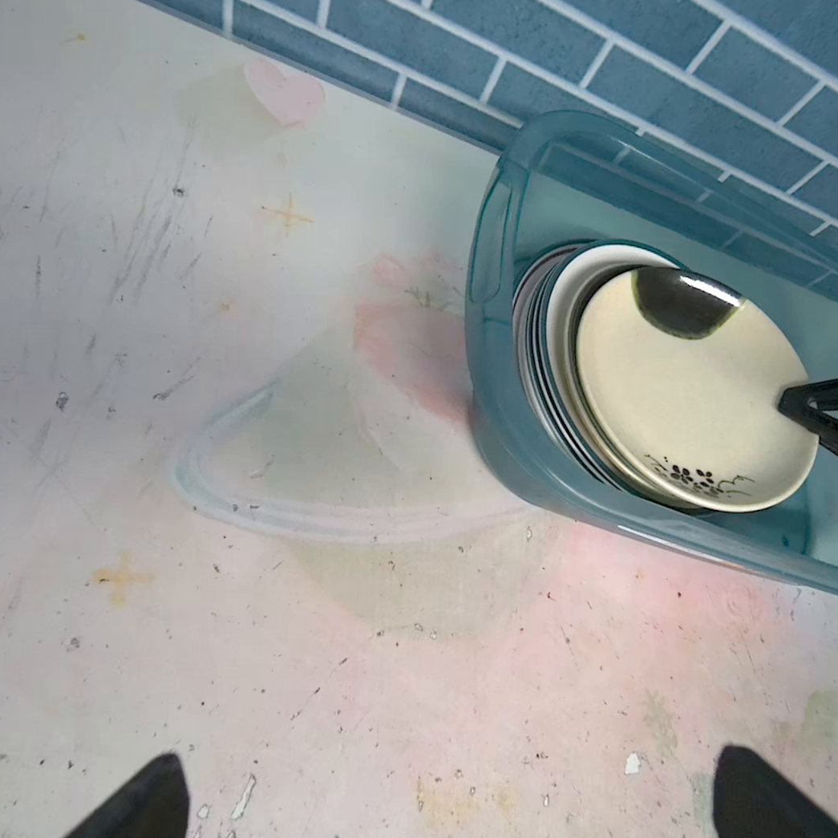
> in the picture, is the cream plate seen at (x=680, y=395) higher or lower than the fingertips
higher
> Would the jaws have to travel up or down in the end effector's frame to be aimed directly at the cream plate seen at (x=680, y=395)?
down
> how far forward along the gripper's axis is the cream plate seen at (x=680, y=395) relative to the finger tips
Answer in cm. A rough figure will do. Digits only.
24
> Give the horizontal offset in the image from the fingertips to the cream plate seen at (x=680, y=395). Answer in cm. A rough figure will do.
right 14
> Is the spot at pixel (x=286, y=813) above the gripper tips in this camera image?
no
